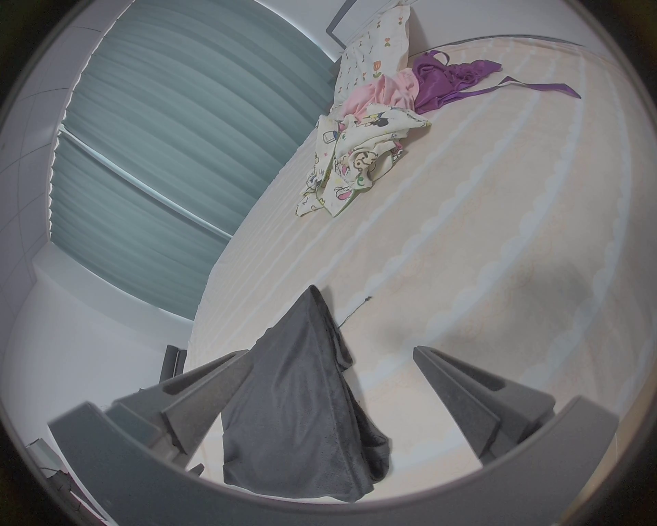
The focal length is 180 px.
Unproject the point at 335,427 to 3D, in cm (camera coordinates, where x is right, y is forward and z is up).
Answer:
(0.7, 12.6, -14.9)

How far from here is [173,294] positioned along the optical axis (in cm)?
176.9

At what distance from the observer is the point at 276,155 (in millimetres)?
1305

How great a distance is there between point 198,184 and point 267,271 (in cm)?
144.5

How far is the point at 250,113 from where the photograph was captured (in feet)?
3.436

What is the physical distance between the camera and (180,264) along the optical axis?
1.601 metres

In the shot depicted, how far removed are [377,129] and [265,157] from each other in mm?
1391

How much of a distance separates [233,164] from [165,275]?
1.498m

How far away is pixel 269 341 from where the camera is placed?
0.240 m

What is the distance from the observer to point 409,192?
0.206 metres

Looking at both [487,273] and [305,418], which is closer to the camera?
[487,273]

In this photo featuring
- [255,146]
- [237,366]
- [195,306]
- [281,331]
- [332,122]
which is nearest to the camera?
[237,366]

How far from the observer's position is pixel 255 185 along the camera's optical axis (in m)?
1.401

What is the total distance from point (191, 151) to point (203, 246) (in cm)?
90.8

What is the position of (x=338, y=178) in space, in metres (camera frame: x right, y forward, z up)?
(0.020, 0.323, 0.164)

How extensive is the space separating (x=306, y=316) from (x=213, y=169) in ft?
5.285

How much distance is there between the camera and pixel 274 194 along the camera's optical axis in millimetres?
824

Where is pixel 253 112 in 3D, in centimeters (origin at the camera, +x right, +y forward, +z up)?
(-57.5, 104.6, 116.2)

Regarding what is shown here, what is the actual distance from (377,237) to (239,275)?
547 mm

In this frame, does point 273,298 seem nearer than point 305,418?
No

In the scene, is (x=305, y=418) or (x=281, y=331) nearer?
(x=305, y=418)

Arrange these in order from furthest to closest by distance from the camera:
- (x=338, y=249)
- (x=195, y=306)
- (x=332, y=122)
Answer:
(x=195, y=306)
(x=332, y=122)
(x=338, y=249)

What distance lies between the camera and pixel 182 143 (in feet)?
3.265
